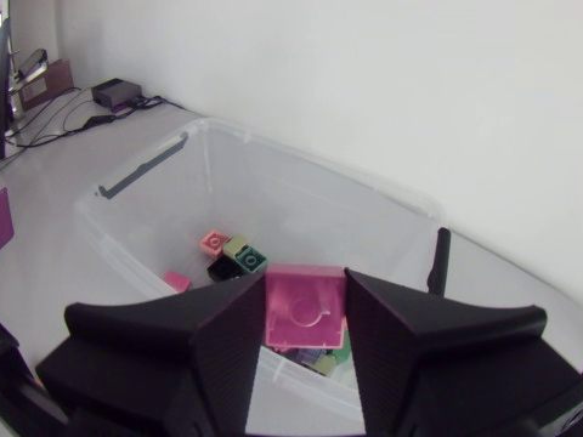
**Question:** Would you say the surface at (113, 114) or the surface at (105, 293) is farther from the camera? Tell me briefly.
**Answer:** Farther: the surface at (113, 114)

**Question:** please estimate depth for the surface at (287, 60)
Measure in m. Tell me briefly.
**Answer:** Roughly 0.465 metres.

**Question:** How far is the surface at (130, 225) from where the picture was taken in m? Tell me briefly.
**Answer:** Roughly 0.251 metres.

